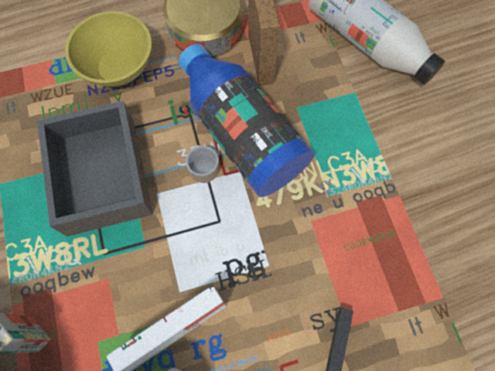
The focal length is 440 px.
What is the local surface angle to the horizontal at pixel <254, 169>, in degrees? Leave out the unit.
53

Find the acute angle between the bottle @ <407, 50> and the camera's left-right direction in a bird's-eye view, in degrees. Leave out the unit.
46

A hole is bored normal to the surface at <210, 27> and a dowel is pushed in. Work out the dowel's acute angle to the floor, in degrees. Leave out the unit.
90

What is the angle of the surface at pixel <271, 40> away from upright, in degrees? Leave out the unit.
0

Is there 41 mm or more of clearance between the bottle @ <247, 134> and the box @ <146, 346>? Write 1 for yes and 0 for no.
1

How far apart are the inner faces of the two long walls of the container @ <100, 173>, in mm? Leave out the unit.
70

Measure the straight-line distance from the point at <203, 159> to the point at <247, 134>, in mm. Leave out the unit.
73

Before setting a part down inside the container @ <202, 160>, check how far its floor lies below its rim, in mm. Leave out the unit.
18

